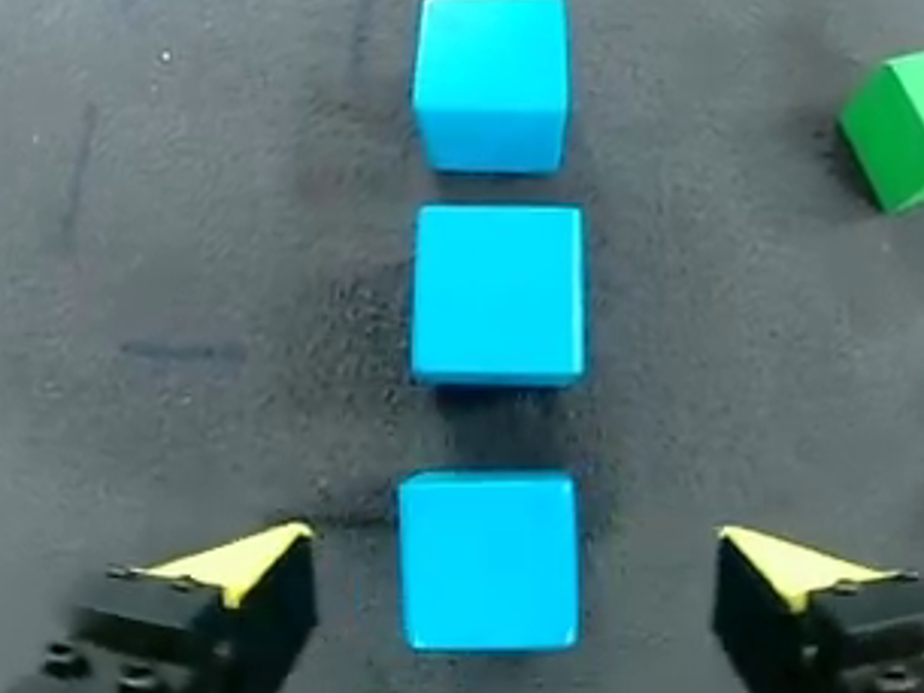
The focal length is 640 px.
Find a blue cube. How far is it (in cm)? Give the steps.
Location: (492, 52)
Edge pixels: (416, 84), (568, 84)
Span in pixels = 568 - 416 = 152 px
True span ≈ 3.0 cm
Depth = focal length * true span / span in pixels = 640 * 3.0 / 152 = 12.6 cm
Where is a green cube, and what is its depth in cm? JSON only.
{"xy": [922, 122], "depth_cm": 11.9}
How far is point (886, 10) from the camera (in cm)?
16.0
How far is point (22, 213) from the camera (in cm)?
14.9
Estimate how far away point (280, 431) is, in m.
0.137
